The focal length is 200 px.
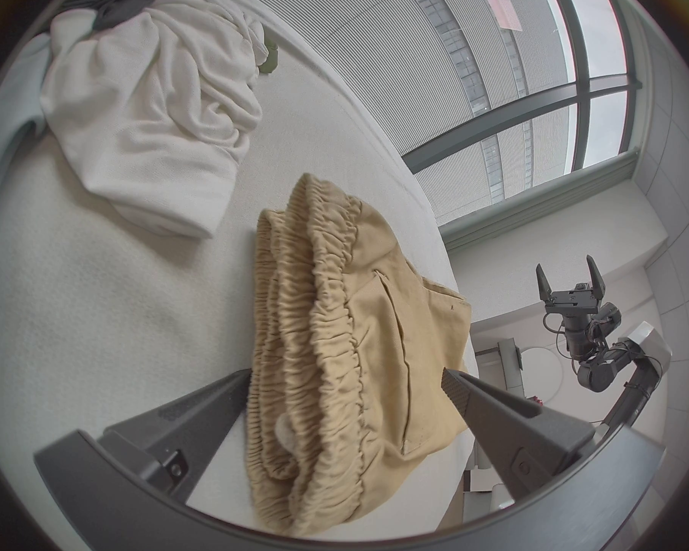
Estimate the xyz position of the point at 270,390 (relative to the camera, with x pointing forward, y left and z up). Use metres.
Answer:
(0.066, 0.028, -0.044)

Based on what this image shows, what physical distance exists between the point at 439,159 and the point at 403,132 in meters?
0.295

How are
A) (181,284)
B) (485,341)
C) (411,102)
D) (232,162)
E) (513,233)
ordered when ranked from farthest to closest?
(485,341), (513,233), (411,102), (232,162), (181,284)

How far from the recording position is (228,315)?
3.12 inches

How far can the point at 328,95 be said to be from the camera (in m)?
0.309

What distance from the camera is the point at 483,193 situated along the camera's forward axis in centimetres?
138.1

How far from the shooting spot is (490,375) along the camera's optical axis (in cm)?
181.9

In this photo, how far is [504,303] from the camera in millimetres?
1502

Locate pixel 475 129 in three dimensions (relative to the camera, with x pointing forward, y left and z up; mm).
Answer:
(932, -839, 933)

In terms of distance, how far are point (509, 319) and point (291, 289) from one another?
238.5 cm

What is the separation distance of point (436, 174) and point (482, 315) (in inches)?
51.84

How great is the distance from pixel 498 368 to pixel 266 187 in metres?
2.712

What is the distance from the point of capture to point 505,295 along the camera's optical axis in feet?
4.942

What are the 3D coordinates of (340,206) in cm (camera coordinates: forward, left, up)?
(8.7, 0.2, 3.2)

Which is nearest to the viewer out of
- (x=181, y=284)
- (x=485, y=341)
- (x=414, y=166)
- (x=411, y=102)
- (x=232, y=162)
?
(x=181, y=284)

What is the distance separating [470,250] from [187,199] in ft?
7.209

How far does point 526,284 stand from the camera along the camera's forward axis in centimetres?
139.6

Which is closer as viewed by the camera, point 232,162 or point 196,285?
point 196,285

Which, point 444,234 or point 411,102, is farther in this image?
point 444,234

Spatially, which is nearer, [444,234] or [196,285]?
[196,285]

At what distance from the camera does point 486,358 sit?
1.856 metres

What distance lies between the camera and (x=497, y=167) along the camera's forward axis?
114.3 centimetres

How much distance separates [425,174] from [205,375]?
61.47 inches
